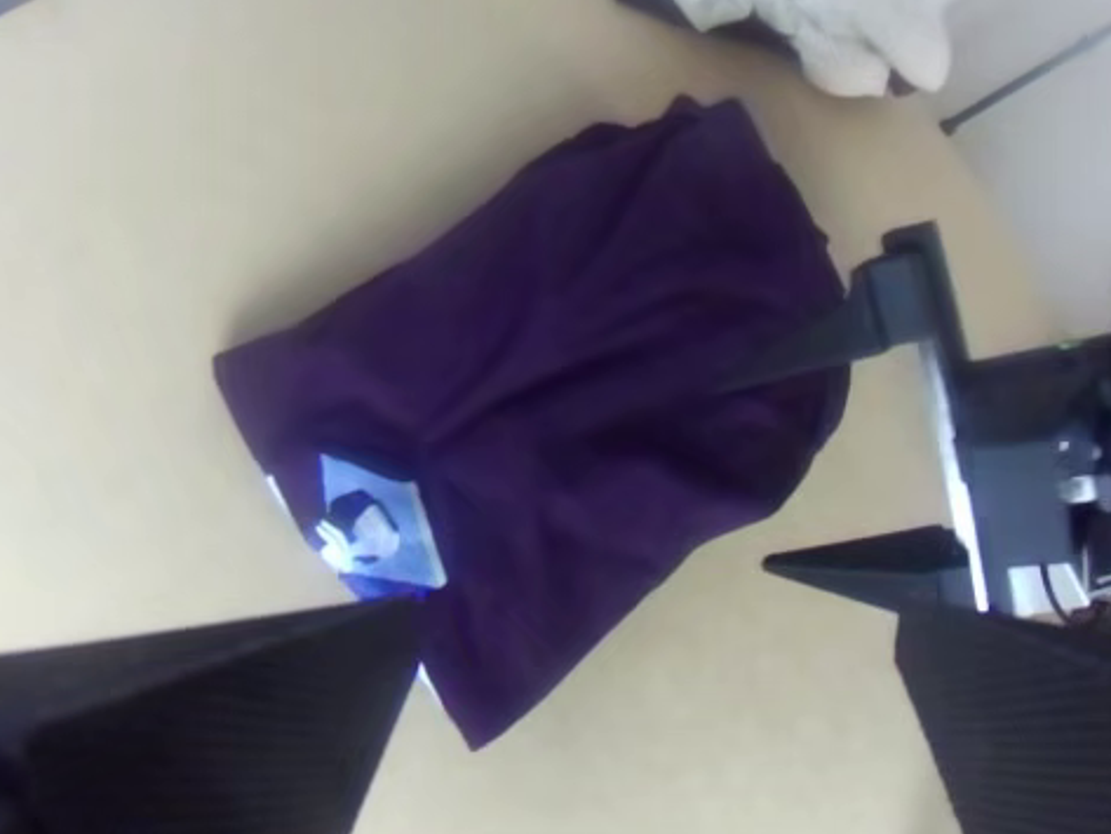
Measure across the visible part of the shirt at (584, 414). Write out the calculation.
True size ~ 17.9 cm
Edge pixels: (460, 221), (680, 563)
Size in pixels = sqrt((680 - 460)**2 + (563 - 221)**2) = 407 px
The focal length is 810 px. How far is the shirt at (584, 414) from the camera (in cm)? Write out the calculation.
Distance = focal length * true size / size in pixels = 810 * 17.9 / 407 = 35.6 cm
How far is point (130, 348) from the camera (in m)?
0.294
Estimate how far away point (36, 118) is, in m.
0.284
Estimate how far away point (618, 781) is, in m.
0.365
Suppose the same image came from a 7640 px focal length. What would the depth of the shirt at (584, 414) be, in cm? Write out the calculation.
Distance = focal length * true size / size in pixels = 7640 * 17.9 / 407 = 336.0 cm
